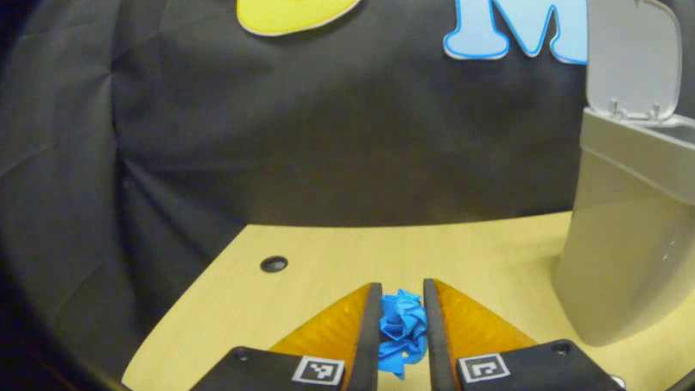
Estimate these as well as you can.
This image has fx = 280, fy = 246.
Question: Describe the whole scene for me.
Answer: A gripper with orange and dark fingers, each side carrying a black and white square marker, is pinching a crumpled bright blue item. Beyond it is a pale wood-look table with a greyish bin on the right, its lid standing open. Black fabric hangs behind the table, with part of a yellow shape and a blue and white letter M visible at the top.

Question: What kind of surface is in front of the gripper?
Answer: A light wood-coloured tabletop

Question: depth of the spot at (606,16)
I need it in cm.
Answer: 14.5cm

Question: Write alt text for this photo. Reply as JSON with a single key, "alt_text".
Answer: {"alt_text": "A gripper with orange and black fingers holds a crumpled blue piece of material, with an open-lidded bin to the right."}

